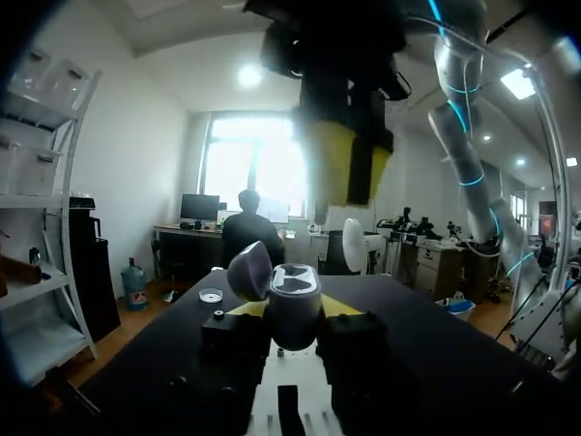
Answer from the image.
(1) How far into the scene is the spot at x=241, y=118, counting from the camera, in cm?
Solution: 291.9 cm
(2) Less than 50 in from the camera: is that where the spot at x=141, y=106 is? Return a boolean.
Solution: false
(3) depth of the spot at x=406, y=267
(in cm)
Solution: 202.9 cm
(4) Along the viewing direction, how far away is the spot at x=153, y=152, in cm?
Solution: 199.5 cm
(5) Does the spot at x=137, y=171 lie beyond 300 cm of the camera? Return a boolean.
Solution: false
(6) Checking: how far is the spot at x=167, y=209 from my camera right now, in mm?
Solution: 2502 mm
